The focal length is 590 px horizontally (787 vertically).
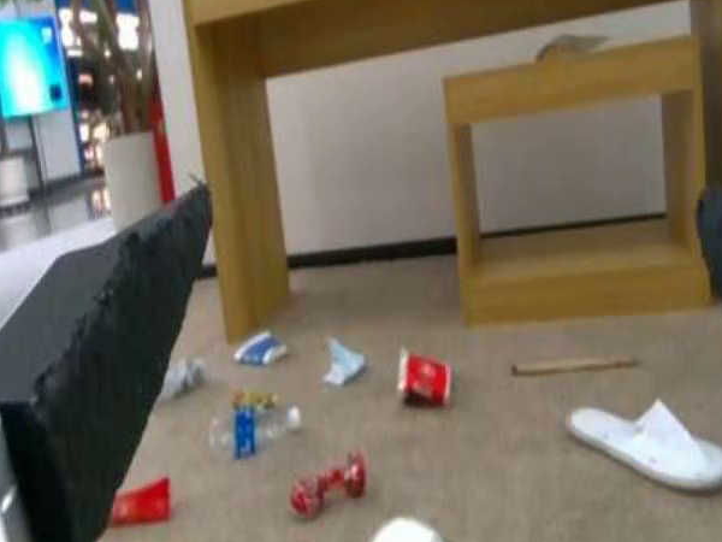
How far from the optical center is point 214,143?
1.632m

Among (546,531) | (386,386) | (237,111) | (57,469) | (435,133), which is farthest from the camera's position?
(435,133)

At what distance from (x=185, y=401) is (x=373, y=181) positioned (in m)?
1.008

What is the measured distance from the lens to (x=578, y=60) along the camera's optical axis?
129.3 cm

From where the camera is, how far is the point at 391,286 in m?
1.893

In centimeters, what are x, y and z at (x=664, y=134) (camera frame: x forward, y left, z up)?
(152.1, -84.0, 28.1)

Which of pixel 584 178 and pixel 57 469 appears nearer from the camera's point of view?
pixel 57 469

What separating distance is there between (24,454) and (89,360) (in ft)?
0.036

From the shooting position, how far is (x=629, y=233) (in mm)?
1568

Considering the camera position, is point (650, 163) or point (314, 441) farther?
point (650, 163)

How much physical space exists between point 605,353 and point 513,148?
2.936 feet

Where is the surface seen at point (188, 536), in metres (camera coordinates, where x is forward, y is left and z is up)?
(0.963, 0.270, -0.313)

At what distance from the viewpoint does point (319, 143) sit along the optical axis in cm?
221.0

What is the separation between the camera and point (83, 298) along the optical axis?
0.083 meters

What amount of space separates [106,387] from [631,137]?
2.033 m

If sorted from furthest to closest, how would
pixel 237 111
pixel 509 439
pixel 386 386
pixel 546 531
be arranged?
1. pixel 237 111
2. pixel 386 386
3. pixel 509 439
4. pixel 546 531

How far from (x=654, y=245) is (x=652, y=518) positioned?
0.819 m

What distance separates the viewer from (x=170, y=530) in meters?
0.986

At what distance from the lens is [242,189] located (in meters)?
1.760

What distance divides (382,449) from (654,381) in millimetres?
520

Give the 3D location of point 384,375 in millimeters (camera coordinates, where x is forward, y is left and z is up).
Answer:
(1332, -56, -175)

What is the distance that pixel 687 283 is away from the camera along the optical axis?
129.2 cm

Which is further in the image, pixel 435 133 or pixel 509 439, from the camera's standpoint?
pixel 435 133
